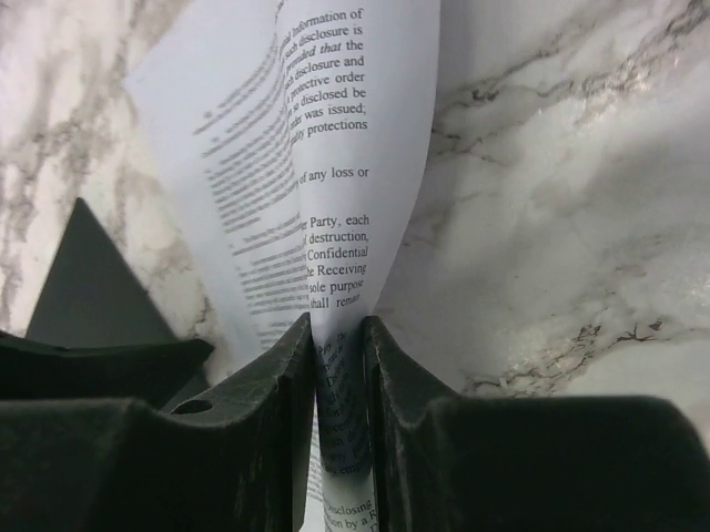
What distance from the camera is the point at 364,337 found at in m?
0.134

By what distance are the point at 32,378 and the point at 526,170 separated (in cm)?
27.0

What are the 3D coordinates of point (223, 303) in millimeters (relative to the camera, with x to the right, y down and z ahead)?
(-80, 20, 257)

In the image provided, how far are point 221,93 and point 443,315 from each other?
0.511 ft

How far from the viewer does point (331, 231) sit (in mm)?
127

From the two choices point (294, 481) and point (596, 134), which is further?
point (596, 134)

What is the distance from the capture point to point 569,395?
0.546 feet

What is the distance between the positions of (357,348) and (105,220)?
0.823 ft

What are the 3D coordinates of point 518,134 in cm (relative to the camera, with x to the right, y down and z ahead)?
(5.7, -4.8, 15.4)

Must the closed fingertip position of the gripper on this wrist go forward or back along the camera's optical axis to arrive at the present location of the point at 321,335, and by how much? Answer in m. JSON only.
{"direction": "back", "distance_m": 0.020}

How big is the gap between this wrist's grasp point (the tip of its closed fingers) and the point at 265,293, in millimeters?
99

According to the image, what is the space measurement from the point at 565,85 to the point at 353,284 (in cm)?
9.7

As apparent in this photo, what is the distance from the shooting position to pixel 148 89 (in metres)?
0.248

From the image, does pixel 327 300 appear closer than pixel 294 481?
No

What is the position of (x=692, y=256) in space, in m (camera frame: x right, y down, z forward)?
(0.106, -0.004, 0.137)

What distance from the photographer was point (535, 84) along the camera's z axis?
5.83 inches

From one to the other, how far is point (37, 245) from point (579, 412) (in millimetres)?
443

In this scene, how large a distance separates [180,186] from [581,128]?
0.687 ft

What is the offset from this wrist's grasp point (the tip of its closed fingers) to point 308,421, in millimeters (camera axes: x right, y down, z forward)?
(-9, 25, -21)

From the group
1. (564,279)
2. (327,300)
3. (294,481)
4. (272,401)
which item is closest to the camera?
(272,401)

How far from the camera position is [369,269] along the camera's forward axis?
0.131 meters

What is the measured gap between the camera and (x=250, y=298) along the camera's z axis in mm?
244

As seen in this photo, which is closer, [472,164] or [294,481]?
[294,481]

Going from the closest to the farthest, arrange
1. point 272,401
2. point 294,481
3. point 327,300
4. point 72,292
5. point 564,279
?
point 272,401, point 294,481, point 327,300, point 564,279, point 72,292

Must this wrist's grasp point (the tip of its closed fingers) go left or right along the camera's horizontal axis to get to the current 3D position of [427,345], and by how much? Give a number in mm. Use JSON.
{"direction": "right", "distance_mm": 37}

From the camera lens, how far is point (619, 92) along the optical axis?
136mm

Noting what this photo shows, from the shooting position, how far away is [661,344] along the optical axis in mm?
147
